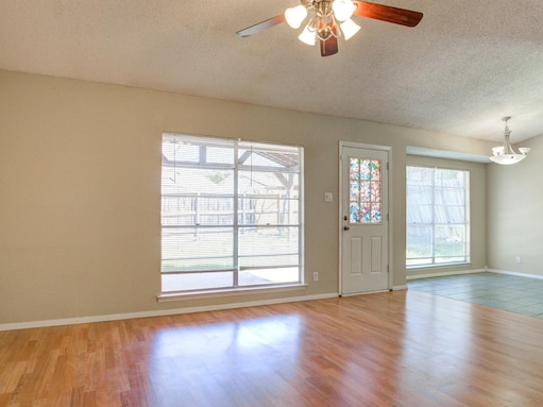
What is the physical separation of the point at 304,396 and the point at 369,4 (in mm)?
2467

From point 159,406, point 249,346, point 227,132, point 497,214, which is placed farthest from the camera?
point 497,214

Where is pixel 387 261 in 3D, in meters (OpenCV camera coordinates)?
(1.81, 0.91, 5.68)

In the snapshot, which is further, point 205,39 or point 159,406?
point 205,39

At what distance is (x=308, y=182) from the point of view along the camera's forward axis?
16.8 ft

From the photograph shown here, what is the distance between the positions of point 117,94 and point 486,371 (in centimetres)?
436

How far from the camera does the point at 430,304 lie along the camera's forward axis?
15.6ft

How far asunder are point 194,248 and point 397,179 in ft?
11.0

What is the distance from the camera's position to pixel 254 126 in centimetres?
482

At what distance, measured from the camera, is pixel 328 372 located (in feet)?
8.68

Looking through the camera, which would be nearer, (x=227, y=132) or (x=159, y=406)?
(x=159, y=406)

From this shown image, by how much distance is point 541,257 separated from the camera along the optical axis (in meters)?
6.74

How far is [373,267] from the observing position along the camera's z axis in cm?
555

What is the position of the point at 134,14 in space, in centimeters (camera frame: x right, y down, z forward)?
(-113, -157, 315)

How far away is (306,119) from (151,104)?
2044 mm

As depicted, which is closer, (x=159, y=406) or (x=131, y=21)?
(x=159, y=406)

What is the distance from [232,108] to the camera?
185 inches

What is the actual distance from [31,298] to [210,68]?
117 inches

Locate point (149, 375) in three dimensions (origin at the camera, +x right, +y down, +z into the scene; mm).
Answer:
(-864, 1223, 2640)

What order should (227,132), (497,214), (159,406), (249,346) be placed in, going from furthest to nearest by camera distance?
(497,214)
(227,132)
(249,346)
(159,406)

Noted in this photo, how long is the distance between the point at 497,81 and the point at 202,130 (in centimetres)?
377

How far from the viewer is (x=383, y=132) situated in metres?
5.71

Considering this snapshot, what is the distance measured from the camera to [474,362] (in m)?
2.79
